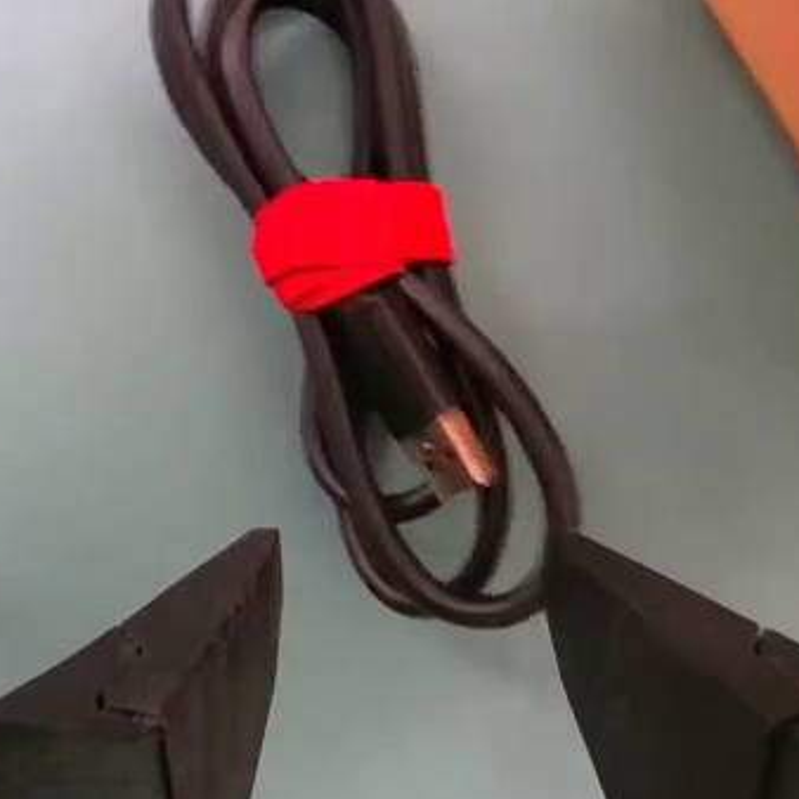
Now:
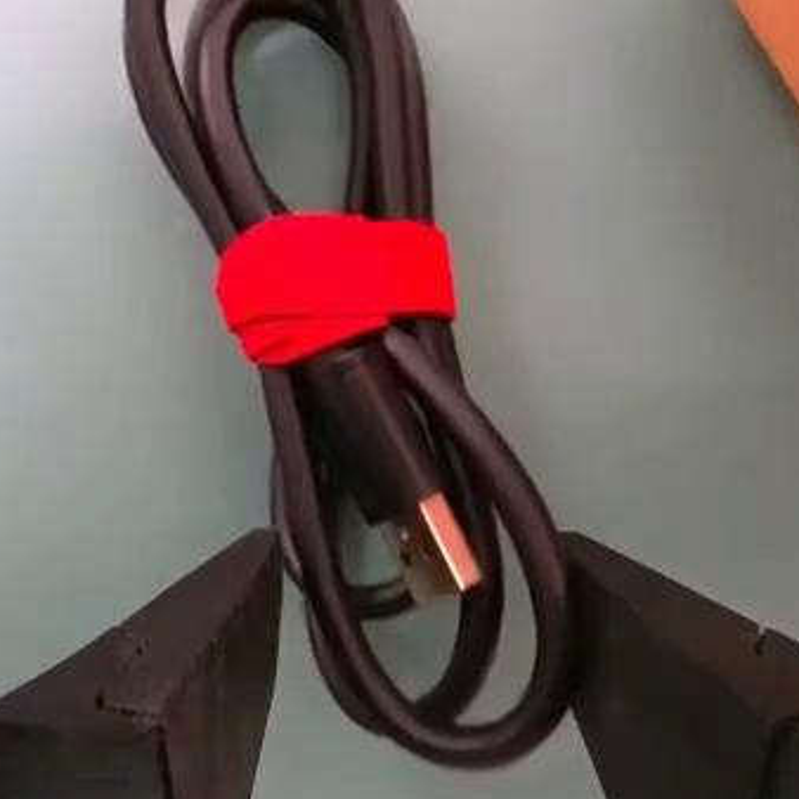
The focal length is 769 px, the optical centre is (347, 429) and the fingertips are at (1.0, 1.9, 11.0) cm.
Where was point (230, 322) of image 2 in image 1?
[266, 276]
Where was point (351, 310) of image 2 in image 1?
[371, 261]
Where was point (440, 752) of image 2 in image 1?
[467, 617]
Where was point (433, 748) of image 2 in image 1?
[461, 613]
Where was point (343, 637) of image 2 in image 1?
[373, 535]
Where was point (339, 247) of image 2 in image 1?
[358, 206]
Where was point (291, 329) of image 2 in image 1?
[321, 279]
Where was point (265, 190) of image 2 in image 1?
[286, 158]
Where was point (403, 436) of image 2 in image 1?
[423, 363]
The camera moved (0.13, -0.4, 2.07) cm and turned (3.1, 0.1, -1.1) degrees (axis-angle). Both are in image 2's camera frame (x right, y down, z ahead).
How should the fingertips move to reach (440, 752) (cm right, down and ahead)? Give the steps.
In image 1: (467, 617)
Lens distortion: small
With the camera's turn undone = (467, 617) rotated by (-3.1, -0.1, 1.1) degrees = (463, 664)
Shift in y = 664 - 752 = -88 px
Pixels from centre = 664 - 429 = 235 px
Depth = (focal length * move down - pixels from centre * move ahead) / shift = (769 * (-0.4) - 235 * 2.07) / (-88) = (-307.6 - 486.45) / (-88) = -794.05 / (-88) = 9.0 cm
Right of the camera = (x - centre x) * depth / focal length = (440 - 347) * 9.0 / 769 = 1.1 cm
Down from the camera = (y - centre y) * depth / focal length = (752 - 429) * 9.0 / 769 = 3.8 cm
From the fingertips = (right, down, depth) - fingertips = (1.1, 3.8, 9.0) - (1.0, 1.9, 11.0) = (0.1, 1.9, -2.0) cm
Between the fingers? maybe
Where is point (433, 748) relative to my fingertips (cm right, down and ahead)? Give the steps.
In image 1: (461, 613)
Lens distortion: small
With the camera's turn undone = (461, 613) rotated by (-3.1, -0.1, 1.1) degrees = (457, 660)
Shift in y = 660 - 748 = -88 px
Pixels from centre = 660 - 429 = 231 px
Depth = (focal length * move down - pixels from centre * move ahead) / shift = (769 * (-0.4) - 231 * 2.07) / (-88) = (-307.6 - 478.17) / (-88) = -785.77 / (-88) = 8.9 cm
Right of the camera = (x - centre x) * depth / focal length = (433 - 347) * 8.9 / 769 = 1.0 cm
Down from the camera = (y - centre y) * depth / focal length = (748 - 429) * 8.9 / 769 = 3.7 cm
From the fingertips = (right, down, depth) - fingertips = (1.0, 3.7, 8.9) - (1.0, 1.9, 11.0) = (0.0, 1.8, -2.1) cm
Between the fingers? maybe
